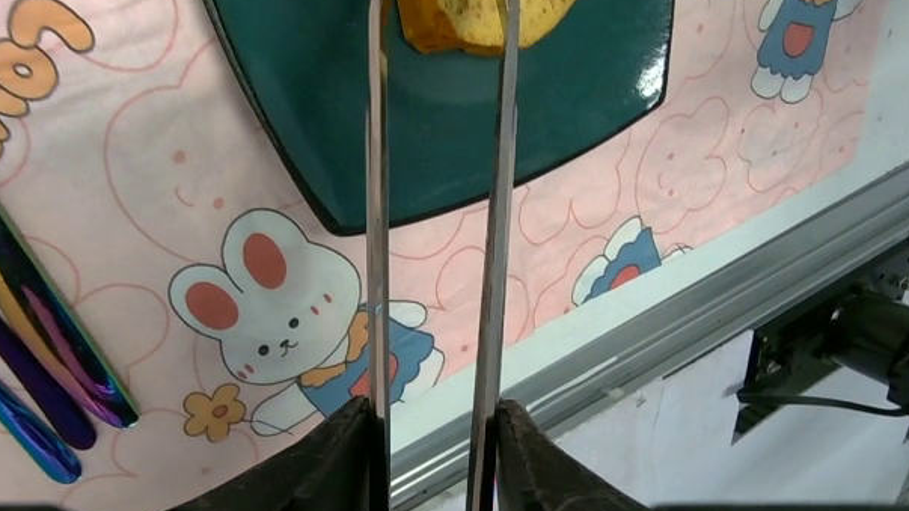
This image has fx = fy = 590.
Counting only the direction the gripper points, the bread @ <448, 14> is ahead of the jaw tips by 4.7in.
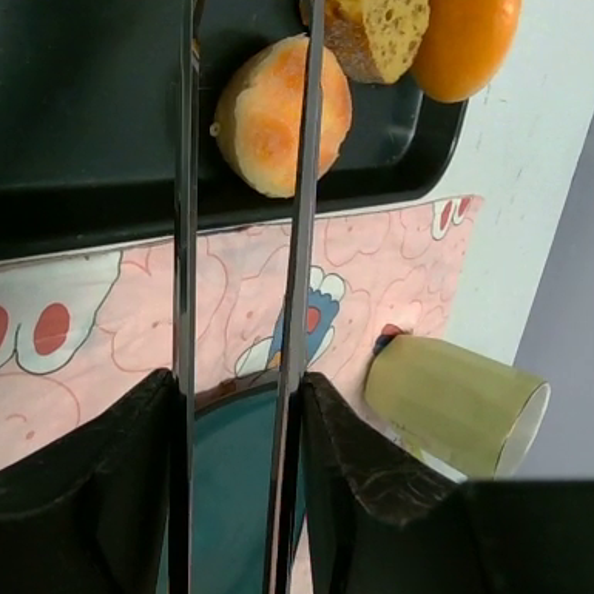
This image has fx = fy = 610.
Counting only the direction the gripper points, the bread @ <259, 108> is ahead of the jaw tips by 5.1in.
